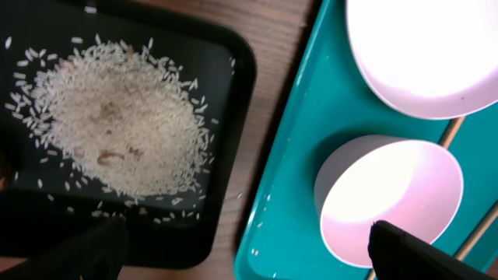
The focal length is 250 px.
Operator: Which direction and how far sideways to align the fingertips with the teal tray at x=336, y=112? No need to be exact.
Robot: right 7 cm
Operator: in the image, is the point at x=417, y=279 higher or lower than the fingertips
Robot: lower
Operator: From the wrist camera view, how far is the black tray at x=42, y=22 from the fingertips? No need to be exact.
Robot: 19 cm
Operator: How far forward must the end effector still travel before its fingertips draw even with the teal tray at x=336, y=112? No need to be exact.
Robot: 13 cm
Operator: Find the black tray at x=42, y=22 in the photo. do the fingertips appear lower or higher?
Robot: lower
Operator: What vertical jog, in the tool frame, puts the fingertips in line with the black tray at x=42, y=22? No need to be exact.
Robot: up 7 cm
